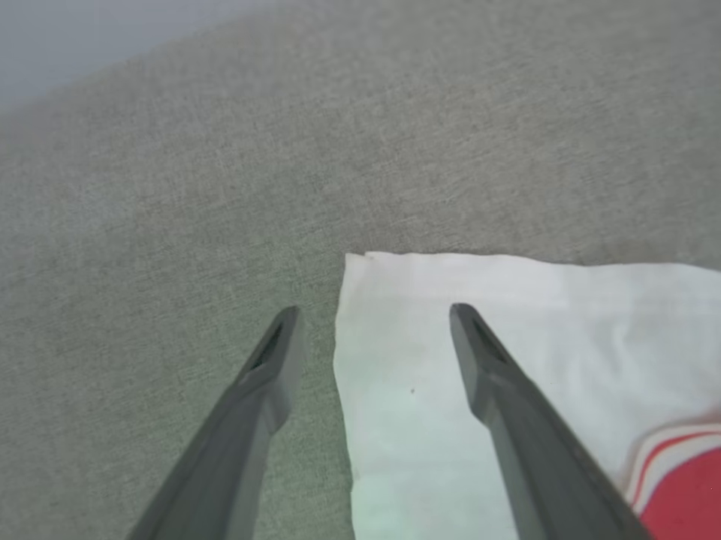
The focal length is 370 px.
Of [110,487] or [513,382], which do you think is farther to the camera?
[110,487]

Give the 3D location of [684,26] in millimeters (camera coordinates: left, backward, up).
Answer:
(-152, -153, 114)

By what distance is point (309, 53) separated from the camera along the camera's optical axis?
162 mm

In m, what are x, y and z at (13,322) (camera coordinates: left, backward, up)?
(0.156, -0.168, -0.024)

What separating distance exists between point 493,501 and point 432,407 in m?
0.044

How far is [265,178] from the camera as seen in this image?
0.160 meters

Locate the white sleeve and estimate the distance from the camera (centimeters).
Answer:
(578, 330), 14.2 centimeters

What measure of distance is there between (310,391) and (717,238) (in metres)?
0.181

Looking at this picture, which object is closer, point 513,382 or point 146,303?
point 513,382

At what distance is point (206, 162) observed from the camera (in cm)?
16.3

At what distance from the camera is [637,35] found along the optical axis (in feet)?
0.504

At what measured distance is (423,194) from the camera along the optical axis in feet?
0.502

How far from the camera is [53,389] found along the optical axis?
165 mm

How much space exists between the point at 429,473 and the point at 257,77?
0.182 m

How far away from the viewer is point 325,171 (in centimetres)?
15.7

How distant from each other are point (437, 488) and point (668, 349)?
0.107 metres

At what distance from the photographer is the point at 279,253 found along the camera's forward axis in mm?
157
